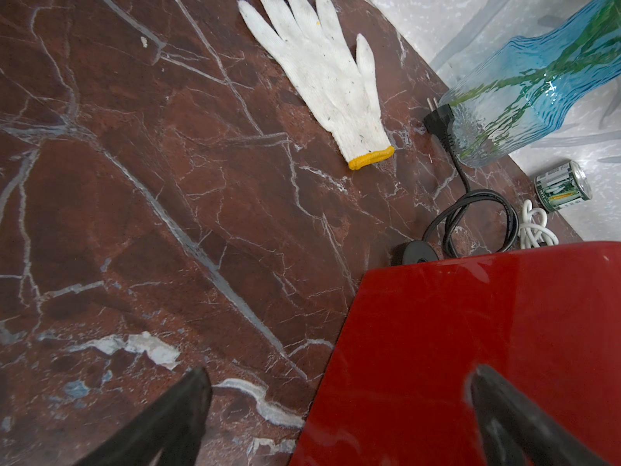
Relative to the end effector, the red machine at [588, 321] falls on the right.
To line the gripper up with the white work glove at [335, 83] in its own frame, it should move 5 millimeters left and 95 millimeters up.
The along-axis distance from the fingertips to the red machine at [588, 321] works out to 22 millimeters.
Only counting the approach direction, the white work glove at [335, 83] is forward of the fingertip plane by 265 millimeters.
